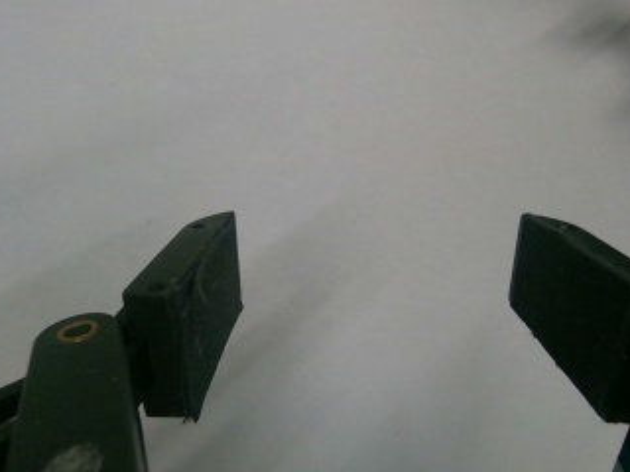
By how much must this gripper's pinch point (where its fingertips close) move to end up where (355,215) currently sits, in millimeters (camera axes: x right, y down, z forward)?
(3, -11, 72)

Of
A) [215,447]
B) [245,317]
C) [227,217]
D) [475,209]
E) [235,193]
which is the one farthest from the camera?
[475,209]

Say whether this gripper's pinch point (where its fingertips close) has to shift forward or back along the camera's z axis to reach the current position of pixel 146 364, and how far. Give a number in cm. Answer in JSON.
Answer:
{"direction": "back", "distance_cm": 4.0}

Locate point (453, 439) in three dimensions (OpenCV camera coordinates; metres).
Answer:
(0.049, 0.072, 0.149)

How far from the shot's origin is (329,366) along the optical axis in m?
0.15

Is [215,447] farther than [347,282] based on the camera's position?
No

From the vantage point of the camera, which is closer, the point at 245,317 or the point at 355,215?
the point at 245,317

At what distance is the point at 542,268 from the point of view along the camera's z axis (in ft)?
0.30

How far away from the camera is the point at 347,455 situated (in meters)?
0.14

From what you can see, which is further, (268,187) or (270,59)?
(270,59)

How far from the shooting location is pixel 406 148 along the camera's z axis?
0.21m

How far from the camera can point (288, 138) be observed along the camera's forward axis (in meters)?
0.19

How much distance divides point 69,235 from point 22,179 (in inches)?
1.09

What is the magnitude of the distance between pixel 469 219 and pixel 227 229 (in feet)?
0.46

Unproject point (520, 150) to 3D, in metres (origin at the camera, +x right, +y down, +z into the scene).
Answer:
(0.116, -0.048, 0.234)

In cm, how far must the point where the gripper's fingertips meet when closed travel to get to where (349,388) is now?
6.3

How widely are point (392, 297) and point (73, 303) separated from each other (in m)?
0.11

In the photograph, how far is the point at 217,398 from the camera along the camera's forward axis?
0.445 feet

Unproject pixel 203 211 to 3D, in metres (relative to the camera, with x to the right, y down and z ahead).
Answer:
(-0.042, -0.009, 0.165)

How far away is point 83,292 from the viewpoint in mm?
140

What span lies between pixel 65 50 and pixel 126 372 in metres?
0.18

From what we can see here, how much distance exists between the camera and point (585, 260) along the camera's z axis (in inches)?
3.14

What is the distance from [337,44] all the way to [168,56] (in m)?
0.09

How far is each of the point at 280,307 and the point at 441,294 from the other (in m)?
0.07

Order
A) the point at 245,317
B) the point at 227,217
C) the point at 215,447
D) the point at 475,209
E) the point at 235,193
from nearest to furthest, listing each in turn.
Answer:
the point at 227,217, the point at 215,447, the point at 245,317, the point at 235,193, the point at 475,209

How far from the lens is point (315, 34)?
0.763ft

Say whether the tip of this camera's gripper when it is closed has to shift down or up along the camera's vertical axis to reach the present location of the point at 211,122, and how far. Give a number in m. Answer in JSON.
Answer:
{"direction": "up", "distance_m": 0.051}
